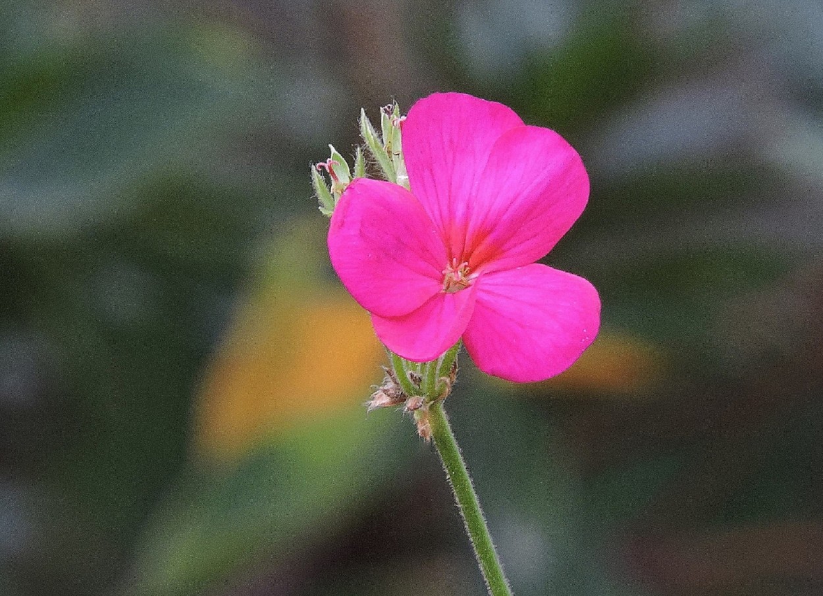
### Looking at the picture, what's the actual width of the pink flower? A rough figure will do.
Approximately 36 millimeters.

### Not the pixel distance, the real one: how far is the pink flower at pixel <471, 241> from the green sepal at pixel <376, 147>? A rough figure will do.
Approximately 19 millimeters.

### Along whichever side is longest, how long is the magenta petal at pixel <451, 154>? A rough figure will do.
Approximately 20 millimeters.

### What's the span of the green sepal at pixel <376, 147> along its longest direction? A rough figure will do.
Approximately 11 millimeters.

